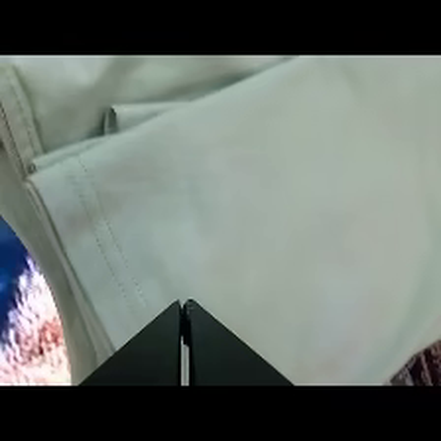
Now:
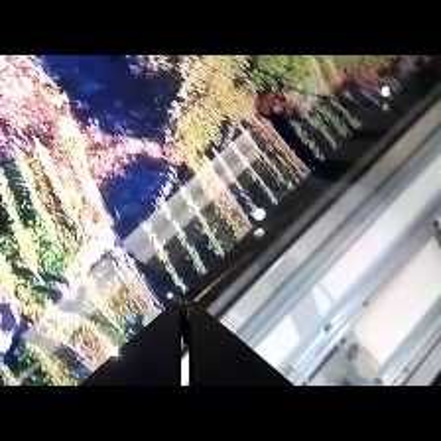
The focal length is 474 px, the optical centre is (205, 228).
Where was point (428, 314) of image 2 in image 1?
out of view
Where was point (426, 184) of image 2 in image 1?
out of view
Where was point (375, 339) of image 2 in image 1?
out of view
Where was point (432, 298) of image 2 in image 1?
out of view
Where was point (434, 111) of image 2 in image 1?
out of view
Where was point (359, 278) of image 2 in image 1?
out of view
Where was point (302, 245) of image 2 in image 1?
out of view
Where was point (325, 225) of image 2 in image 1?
out of view
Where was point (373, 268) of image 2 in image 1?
out of view
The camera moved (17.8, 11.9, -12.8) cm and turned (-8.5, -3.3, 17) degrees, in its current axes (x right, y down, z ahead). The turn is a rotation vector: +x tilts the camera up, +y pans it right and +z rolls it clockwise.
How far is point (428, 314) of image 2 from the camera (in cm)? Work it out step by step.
In image 1: out of view, so can't triangulate
Estimated depth ≈ 59.5 cm
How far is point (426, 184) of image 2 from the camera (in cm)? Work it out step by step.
In image 1: out of view, so can't triangulate
Estimated depth ≈ 55.9 cm
